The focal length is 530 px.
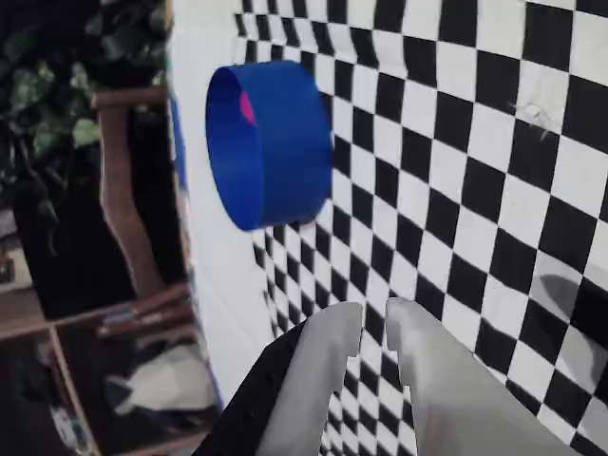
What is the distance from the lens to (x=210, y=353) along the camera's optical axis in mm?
706

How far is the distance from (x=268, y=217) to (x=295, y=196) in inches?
0.76

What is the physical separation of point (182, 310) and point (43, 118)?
67.1 centimetres

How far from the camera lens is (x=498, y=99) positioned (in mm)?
164

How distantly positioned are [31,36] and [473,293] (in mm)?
922

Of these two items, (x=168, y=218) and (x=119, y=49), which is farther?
(x=168, y=218)

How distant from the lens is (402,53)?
0.654 ft

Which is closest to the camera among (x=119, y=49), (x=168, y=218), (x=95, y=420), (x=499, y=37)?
(x=499, y=37)

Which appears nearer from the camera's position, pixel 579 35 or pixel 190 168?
pixel 579 35

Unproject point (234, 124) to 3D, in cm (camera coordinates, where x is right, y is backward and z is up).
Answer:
(-7.3, -34.4, 6.8)

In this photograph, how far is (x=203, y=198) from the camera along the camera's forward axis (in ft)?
1.703

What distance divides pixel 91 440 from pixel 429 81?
1.435 metres

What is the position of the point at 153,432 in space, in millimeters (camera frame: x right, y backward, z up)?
(-557, -1335, -617)

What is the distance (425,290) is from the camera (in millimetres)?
225

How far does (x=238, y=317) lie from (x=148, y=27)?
2.174ft

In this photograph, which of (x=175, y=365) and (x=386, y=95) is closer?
(x=386, y=95)

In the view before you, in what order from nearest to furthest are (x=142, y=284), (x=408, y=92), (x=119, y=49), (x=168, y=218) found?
(x=408, y=92) < (x=142, y=284) < (x=119, y=49) < (x=168, y=218)

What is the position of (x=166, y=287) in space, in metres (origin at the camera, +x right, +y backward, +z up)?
(-0.283, -0.800, -0.102)

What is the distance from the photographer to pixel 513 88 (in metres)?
0.157

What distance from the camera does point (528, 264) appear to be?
0.169 metres

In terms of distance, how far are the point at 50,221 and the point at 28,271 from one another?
0.252 meters

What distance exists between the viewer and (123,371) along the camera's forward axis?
133.3cm

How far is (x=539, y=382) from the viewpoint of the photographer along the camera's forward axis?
0.576 ft
